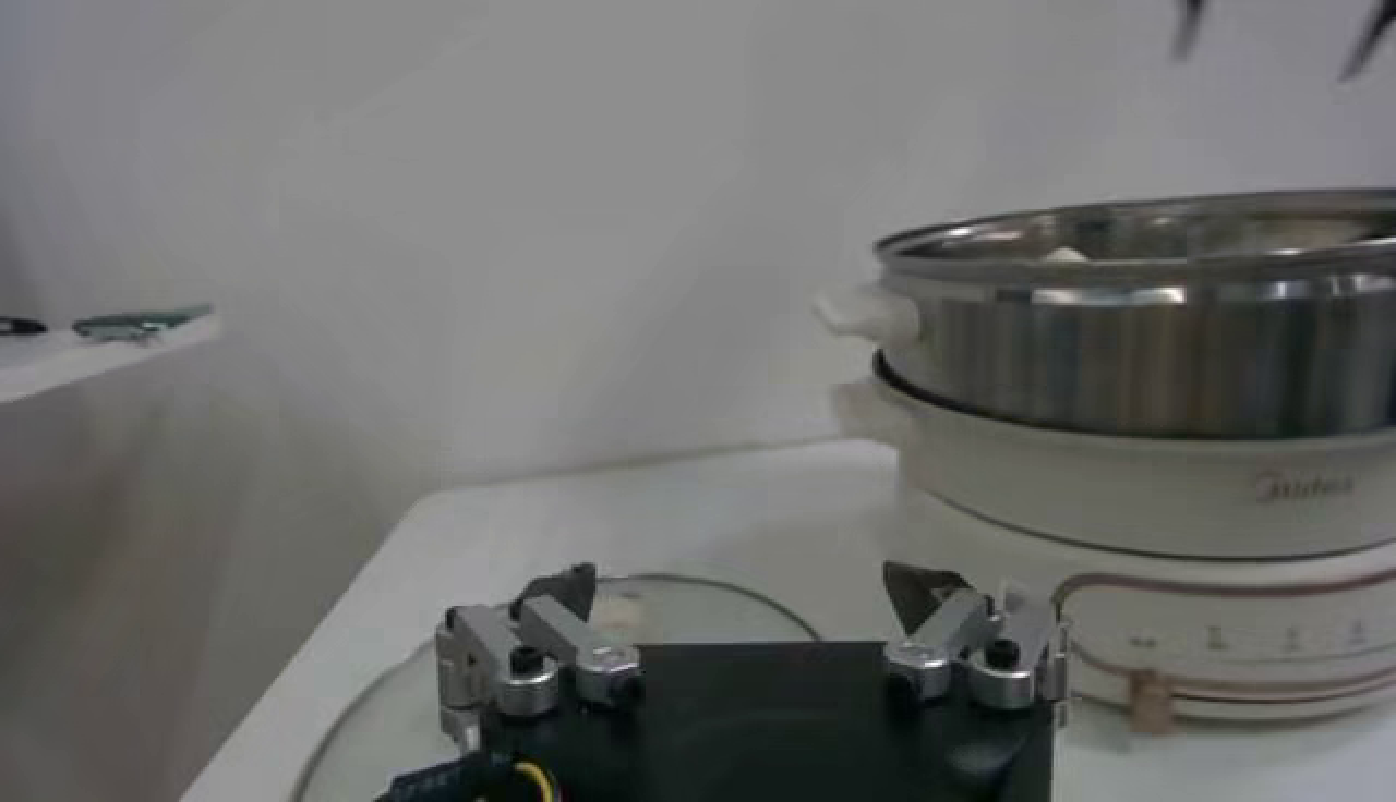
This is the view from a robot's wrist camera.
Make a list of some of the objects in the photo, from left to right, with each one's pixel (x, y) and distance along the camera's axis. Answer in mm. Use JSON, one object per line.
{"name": "small black object", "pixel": [9, 325], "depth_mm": 587}
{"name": "small black object", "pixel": [129, 325], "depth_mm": 486}
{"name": "white electric cooker", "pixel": [1165, 421], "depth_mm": 286}
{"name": "stainless steel steamer pot", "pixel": [1255, 317], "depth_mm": 263}

